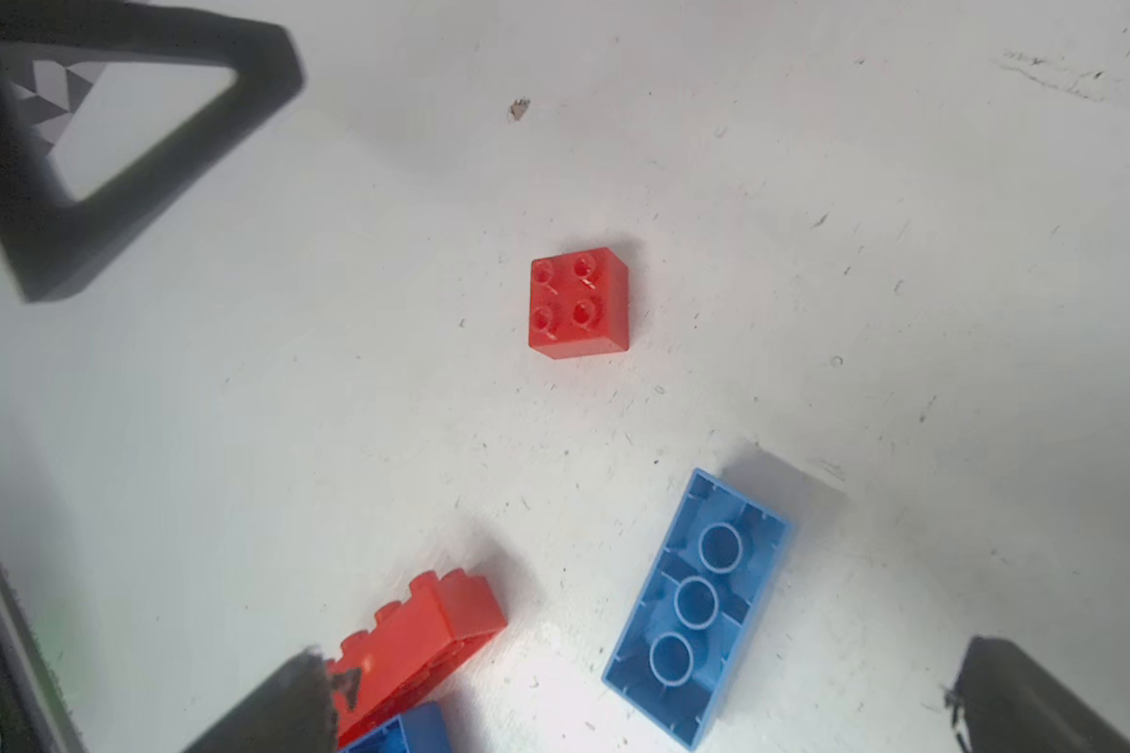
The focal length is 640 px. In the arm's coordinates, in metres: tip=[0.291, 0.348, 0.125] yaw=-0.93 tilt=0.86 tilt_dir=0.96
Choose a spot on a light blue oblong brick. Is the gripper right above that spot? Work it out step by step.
Light blue oblong brick: pixel (699, 607)
Where the gripper would land: (740, 621)
Error right in the image ≈ -0.011 m
Error up in the image ≈ 0.003 m
Image right, in the arm's axes = (cos(yaw), sin(yaw)) = (cos(-0.93), sin(-0.93)) = (0.598, -0.802)
Image up, in the arm's axes = (-sin(yaw), cos(yaw)) = (0.802, 0.598)
Move = error right × image right + error up × image up = -0.011 × (0.598, -0.802) + 0.003 × (0.802, 0.598) = (-0.004, 0.011) m
Target = tip + move = (0.291, 0.348) + (-0.004, 0.011) = (0.287, 0.359) m
Length of the move = √((-0.004)² + 0.011²) = 0.012 m
Lined up (within 0.02 m)? 0.012 < 0.02, so yes
